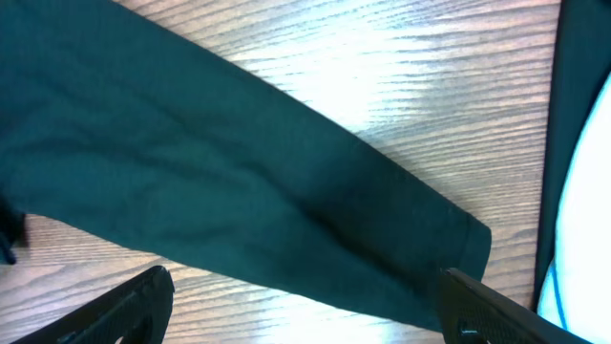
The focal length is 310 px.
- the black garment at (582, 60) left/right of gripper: right
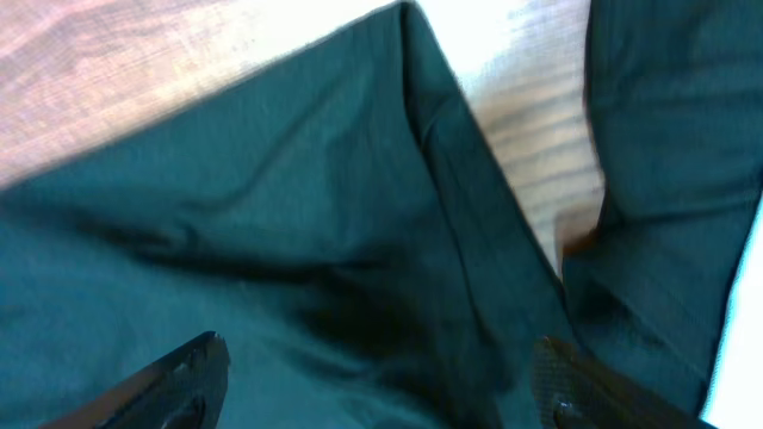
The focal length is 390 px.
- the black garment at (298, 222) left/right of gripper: left
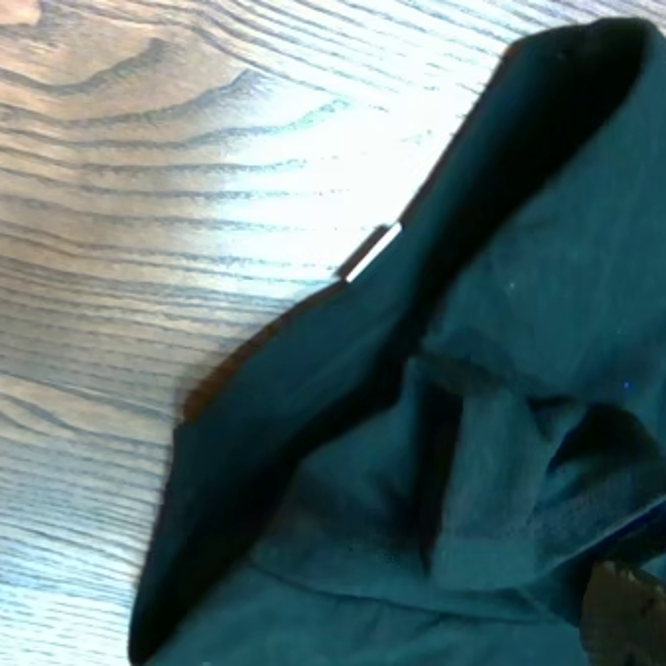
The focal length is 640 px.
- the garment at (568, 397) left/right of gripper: right
